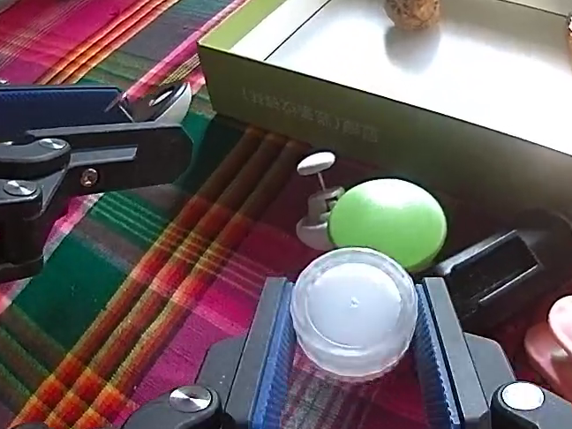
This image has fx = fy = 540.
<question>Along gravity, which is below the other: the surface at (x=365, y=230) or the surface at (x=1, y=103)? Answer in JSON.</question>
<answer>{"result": "surface at (x=365, y=230)"}</answer>
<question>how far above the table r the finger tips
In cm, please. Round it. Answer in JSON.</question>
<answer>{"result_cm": 3}</answer>
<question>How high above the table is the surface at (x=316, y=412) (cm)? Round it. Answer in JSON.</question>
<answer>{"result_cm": 0}</answer>
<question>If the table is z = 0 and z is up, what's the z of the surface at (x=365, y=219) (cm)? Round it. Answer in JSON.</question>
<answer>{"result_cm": 3}</answer>
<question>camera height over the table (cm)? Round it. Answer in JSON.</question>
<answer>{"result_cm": 15}</answer>
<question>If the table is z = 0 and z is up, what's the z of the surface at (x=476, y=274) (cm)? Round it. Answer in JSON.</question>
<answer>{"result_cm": 2}</answer>
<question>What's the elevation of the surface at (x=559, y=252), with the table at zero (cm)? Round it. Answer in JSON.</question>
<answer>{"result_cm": 2}</answer>
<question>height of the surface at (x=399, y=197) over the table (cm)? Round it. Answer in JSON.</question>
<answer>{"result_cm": 3}</answer>
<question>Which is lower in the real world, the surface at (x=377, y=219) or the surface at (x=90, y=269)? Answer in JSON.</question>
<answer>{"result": "surface at (x=90, y=269)"}</answer>
